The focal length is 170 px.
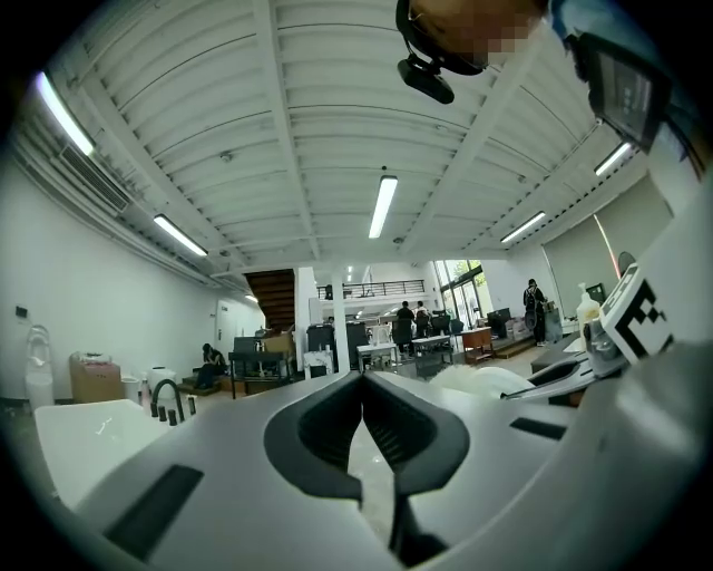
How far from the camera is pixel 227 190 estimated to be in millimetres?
1707

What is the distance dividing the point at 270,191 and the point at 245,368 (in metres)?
3.25

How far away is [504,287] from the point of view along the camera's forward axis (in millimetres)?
4402

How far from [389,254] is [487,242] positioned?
271.8 cm

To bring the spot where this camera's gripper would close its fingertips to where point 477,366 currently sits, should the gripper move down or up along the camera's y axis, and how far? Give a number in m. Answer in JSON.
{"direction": "down", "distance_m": 1.649}

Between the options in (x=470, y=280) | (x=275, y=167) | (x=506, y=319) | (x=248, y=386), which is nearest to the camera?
(x=275, y=167)

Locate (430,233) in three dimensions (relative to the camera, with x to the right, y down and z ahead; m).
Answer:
(1.524, -1.132, 3.348)

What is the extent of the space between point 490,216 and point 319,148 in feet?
11.06

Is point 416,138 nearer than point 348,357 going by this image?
Yes

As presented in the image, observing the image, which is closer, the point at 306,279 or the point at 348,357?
the point at 348,357

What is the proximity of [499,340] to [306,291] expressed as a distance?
551.0 cm

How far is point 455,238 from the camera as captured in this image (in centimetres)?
356.3

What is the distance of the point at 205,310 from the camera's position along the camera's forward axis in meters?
3.62

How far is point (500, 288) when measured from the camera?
14.835ft

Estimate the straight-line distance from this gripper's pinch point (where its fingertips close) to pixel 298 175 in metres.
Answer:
2.09

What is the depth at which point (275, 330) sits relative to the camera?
11.655ft

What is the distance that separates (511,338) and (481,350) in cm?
131.3

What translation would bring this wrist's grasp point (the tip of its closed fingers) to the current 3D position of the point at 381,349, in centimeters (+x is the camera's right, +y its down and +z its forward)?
(40.4, 111.3, 286.9)

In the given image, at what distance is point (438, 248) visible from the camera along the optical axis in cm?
402.0

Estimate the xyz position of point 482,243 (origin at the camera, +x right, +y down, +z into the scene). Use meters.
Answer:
(3.214, -1.116, 3.729)

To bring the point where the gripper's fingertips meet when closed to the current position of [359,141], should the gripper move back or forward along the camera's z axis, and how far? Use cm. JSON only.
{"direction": "forward", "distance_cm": 132.9}

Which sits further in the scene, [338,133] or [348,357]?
[348,357]

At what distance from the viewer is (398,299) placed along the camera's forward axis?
5.51m

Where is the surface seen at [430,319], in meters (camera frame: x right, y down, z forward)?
(1.811, 0.838, 4.039)

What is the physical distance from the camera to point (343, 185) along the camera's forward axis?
2.03m

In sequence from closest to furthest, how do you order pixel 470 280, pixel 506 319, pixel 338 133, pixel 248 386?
pixel 338 133 → pixel 248 386 → pixel 506 319 → pixel 470 280

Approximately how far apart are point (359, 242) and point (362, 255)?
0.38 meters
